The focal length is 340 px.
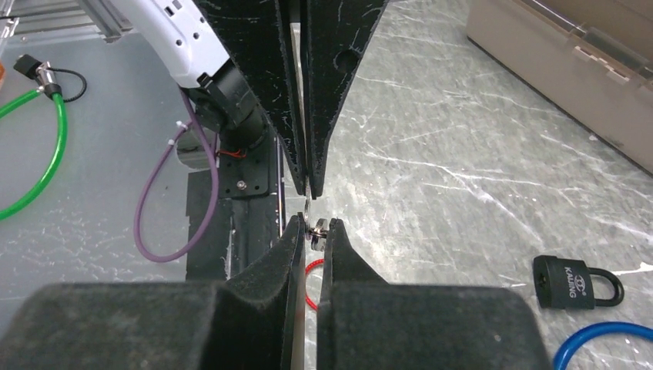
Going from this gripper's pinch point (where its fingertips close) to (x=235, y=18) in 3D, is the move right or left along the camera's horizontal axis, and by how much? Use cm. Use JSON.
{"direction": "left", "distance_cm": 2.0}

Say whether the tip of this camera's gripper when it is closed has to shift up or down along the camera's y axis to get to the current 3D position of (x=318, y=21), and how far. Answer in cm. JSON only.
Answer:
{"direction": "up", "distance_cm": 6.2}

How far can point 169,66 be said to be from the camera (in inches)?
13.18

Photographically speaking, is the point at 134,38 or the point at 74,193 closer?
the point at 74,193

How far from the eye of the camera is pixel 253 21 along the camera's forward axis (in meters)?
0.088

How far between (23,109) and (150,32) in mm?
408

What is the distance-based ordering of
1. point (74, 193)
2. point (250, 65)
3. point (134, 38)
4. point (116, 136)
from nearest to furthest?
point (250, 65)
point (74, 193)
point (116, 136)
point (134, 38)

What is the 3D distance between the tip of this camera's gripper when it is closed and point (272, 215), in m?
0.302

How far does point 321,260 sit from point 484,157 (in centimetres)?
42.4

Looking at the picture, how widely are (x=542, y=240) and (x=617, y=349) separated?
12.8 cm

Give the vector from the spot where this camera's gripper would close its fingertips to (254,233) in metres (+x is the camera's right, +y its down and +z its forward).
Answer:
(-0.095, 0.045, 0.282)

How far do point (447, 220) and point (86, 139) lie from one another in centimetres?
54.5

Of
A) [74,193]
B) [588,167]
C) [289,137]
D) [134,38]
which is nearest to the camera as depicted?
[289,137]

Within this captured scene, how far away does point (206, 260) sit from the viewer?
41.6cm

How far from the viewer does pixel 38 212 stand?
46.3cm

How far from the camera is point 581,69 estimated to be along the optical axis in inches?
16.11

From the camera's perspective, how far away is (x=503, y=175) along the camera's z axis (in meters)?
0.444

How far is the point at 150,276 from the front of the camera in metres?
0.414

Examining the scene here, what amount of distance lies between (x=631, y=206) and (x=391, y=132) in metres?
0.315

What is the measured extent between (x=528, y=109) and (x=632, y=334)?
30.2cm

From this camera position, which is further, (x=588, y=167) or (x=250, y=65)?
(x=588, y=167)

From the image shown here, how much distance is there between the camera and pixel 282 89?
11.1 centimetres

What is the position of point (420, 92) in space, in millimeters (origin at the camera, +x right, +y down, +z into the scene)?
(134, -140, 511)

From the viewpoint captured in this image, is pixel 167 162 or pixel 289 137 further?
pixel 167 162

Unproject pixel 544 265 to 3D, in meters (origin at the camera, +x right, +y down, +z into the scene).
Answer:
(0.236, 0.091, 0.369)

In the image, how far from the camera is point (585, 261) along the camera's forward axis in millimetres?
391

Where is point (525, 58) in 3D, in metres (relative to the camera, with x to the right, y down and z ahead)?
(0.276, -0.178, 0.473)
